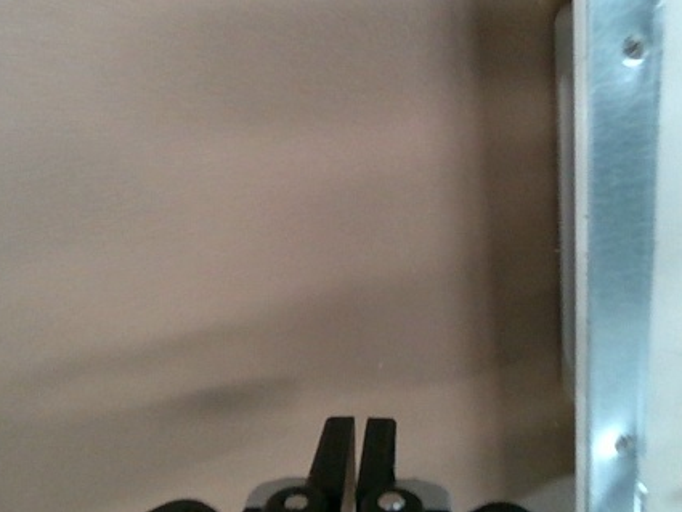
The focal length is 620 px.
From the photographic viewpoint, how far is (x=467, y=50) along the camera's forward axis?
6.84 inches

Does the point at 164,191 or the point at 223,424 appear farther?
the point at 223,424

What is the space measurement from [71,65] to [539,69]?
5.07 inches

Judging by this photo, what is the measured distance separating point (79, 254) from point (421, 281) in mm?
100

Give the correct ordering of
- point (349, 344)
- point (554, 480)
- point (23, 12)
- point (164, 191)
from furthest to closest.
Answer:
point (554, 480) > point (349, 344) > point (164, 191) > point (23, 12)

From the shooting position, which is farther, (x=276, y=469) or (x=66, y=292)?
(x=276, y=469)

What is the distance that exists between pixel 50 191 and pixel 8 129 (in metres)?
0.018

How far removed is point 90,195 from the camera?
0.567ft

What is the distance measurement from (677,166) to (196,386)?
15.4 centimetres

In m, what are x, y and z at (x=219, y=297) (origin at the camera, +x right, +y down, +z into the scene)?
(-0.036, 0.012, 0.189)

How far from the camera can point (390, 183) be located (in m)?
0.185

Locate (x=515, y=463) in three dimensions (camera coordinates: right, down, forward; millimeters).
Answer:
(67, 79, 232)

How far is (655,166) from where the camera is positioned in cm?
15.1

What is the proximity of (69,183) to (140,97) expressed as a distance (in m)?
0.030

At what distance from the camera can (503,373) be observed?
0.216m

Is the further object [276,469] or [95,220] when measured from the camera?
[276,469]

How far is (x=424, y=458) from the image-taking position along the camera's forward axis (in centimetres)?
22.3

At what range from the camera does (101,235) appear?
0.177 m

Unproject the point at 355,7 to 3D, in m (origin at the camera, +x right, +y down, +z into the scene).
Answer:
(0.004, -0.068, 0.165)

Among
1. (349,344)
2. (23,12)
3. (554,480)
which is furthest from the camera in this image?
(554,480)

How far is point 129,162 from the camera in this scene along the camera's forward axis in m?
0.171

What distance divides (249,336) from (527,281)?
9.2 cm

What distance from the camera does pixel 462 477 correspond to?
0.230m
